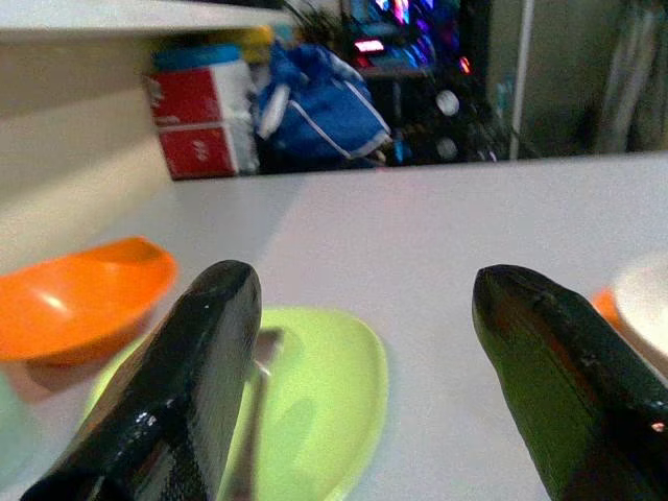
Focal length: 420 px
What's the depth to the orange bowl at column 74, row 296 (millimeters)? Approximately 426 mm
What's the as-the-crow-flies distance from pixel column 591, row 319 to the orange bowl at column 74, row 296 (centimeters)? Approximately 47.1 cm
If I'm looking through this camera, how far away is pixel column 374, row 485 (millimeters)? Approximately 244 mm
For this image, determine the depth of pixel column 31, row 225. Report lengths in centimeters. Approximately 57.8 cm
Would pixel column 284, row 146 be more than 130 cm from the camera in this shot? No
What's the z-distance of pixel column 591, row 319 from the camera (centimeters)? Approximately 7.0 cm
